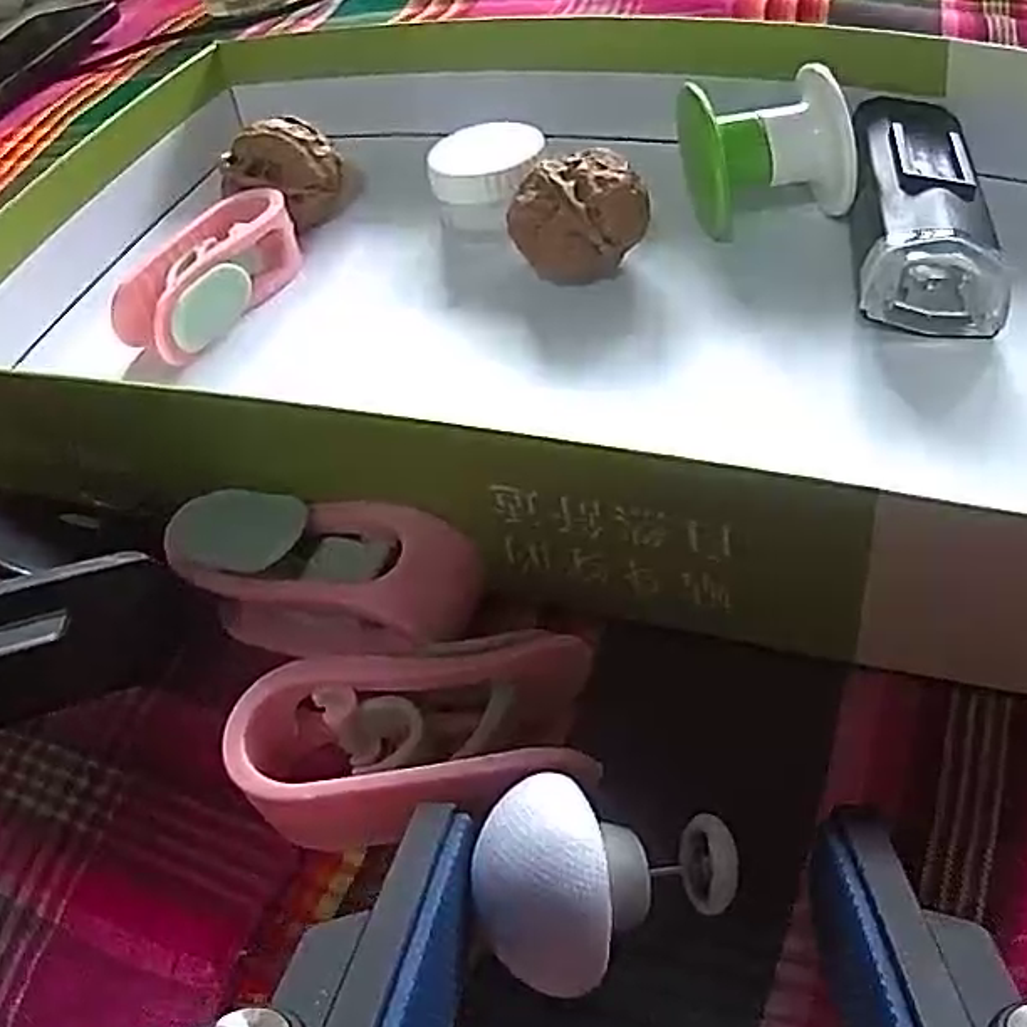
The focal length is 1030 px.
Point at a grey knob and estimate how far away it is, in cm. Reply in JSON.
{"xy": [542, 908], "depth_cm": 10.7}
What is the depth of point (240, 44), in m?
0.250
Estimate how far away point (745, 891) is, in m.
0.126
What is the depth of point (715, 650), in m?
0.149
